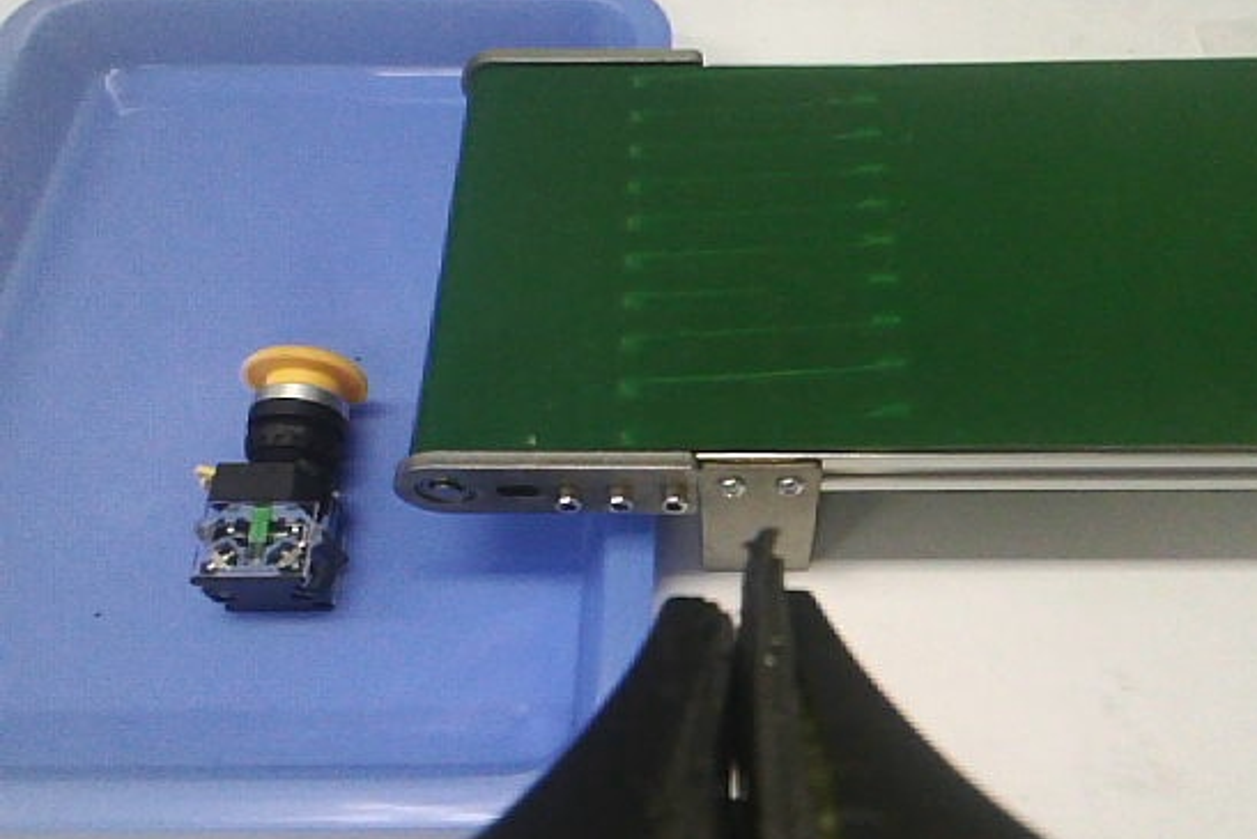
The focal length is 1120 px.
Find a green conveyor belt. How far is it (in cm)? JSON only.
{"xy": [1202, 251], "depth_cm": 33.6}
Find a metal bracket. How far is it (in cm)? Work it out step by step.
Pixel: (747, 497)
Edges: (699, 514), (816, 514)
Size in the image = 816 - 699 = 117 px
Actual size ≈ 3.4 cm
Depth = focal length · actual size / size in the image = 1120 · 3.4 / 117 = 32.5 cm
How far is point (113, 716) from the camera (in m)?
0.332
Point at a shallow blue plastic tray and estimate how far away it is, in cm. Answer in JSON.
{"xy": [226, 148], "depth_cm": 45.2}
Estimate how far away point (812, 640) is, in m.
0.104
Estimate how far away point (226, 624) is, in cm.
34.7
